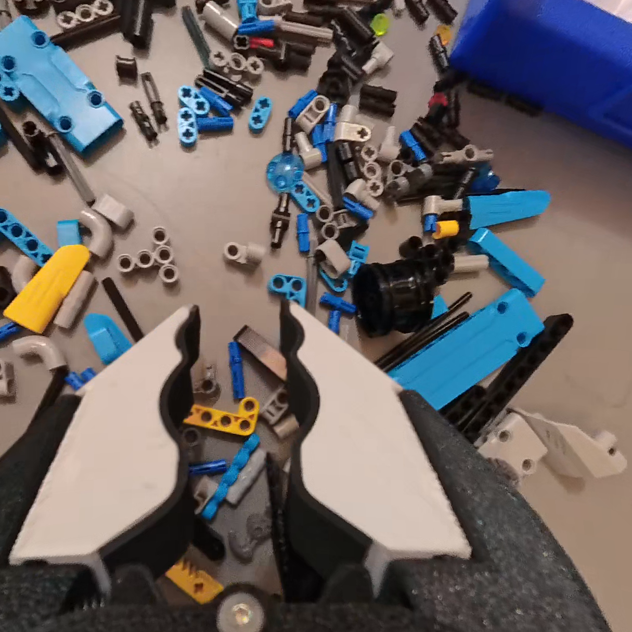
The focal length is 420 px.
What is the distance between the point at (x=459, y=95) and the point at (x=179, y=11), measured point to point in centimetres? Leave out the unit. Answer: 13.2
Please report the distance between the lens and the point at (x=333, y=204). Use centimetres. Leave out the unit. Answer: 19.0
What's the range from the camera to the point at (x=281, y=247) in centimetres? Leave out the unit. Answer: 18.7
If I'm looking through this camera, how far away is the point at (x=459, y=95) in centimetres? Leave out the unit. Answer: 21.9
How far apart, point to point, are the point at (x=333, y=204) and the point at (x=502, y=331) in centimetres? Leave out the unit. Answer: 9.3
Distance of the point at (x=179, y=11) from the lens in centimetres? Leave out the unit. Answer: 18.8
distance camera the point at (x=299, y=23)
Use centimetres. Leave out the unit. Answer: 19.9
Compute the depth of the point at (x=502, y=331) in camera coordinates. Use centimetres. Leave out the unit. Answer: 20.1
